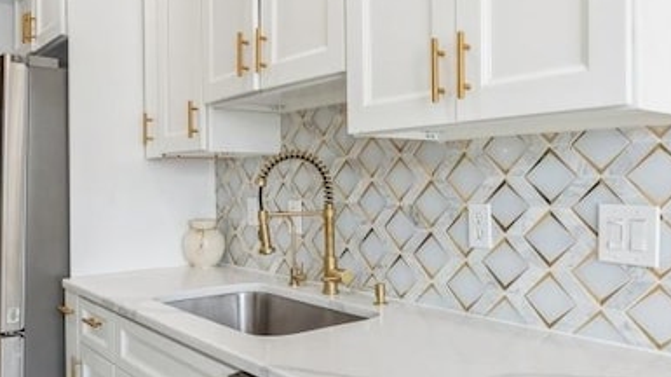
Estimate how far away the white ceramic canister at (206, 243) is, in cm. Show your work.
Opposite edges: (203, 217), (203, 268)
Physical size ≈ 21.1 cm
Apparent size = 268 - 217 = 51 px
Focal length ≈ 620 px
Depth = focal length * physical size / apparent size = 620 * 21.1 / 51 = 256.5 cm
